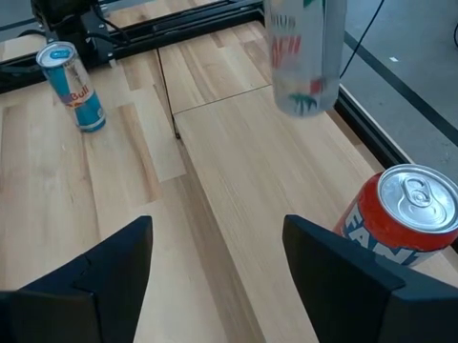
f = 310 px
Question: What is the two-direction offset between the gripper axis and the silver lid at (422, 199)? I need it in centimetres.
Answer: right: 14.6 centimetres / down: 3.5 centimetres

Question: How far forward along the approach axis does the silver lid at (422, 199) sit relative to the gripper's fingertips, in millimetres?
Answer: about 94 millimetres

